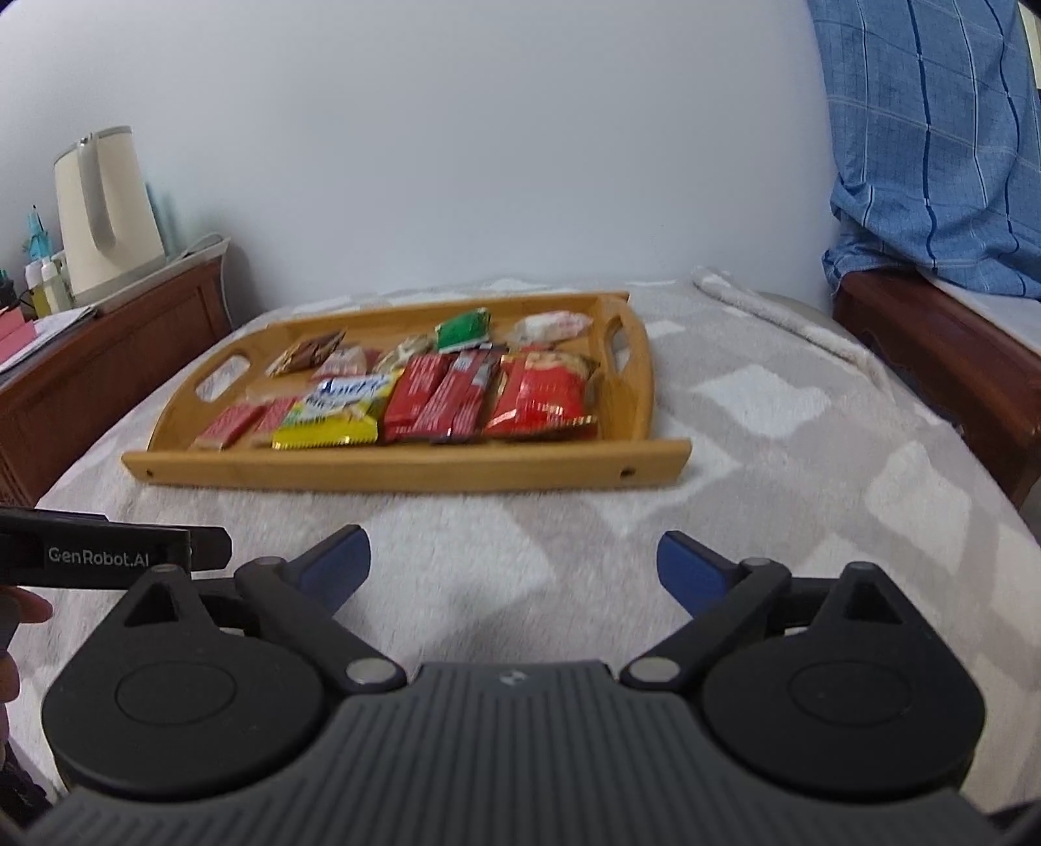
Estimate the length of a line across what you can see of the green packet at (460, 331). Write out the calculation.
Physical size ≈ 4.4 cm
Edges: (437, 337), (489, 324)
Size in the image = sqrt((489 - 437)^2 + (337 - 324)^2) = 54 px
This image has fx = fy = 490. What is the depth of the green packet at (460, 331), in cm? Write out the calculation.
Distance = focal length * physical size / size in the image = 490 * 4.4 / 54 = 39.9 cm
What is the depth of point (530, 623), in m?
0.189
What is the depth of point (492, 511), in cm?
24.4
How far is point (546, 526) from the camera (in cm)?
23.1
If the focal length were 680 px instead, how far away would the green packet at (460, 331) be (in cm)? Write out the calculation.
Distance = focal length * physical size / size in the image = 680 * 4.4 / 54 = 55.4 cm
